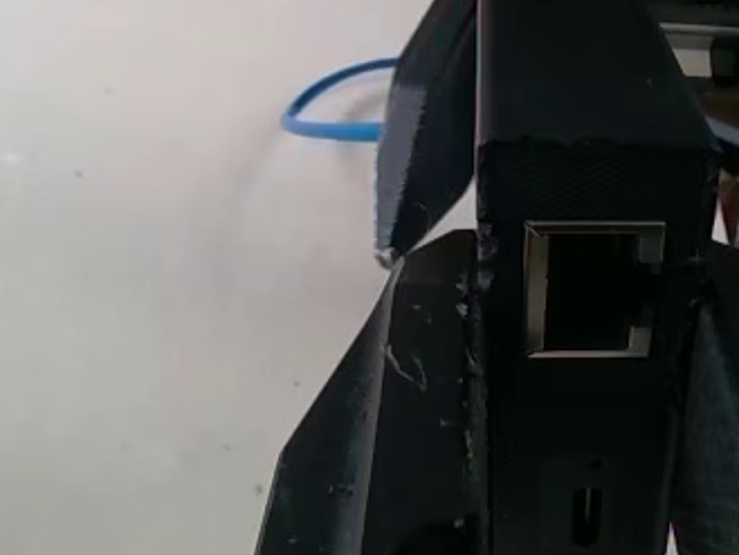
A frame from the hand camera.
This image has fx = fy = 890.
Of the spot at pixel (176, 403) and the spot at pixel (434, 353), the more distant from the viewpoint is the spot at pixel (176, 403).
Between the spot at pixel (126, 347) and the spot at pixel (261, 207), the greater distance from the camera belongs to the spot at pixel (261, 207).
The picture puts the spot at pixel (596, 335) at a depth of 3.1 in.
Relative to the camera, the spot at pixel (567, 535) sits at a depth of 3.5 in.
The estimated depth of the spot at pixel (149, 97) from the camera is 14.4 in.
